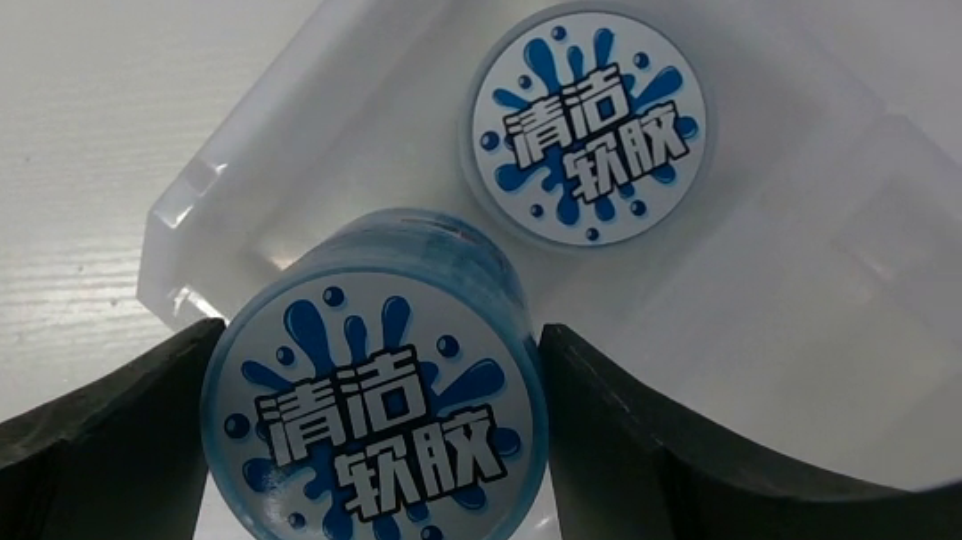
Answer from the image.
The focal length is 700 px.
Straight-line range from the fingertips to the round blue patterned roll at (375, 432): 1.2 inches.
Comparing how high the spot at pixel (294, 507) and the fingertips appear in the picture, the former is lower.
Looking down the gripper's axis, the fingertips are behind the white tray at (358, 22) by 2.9 inches.
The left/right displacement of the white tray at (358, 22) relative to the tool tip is 0.3 inches to the left.
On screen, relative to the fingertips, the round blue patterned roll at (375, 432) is lower.
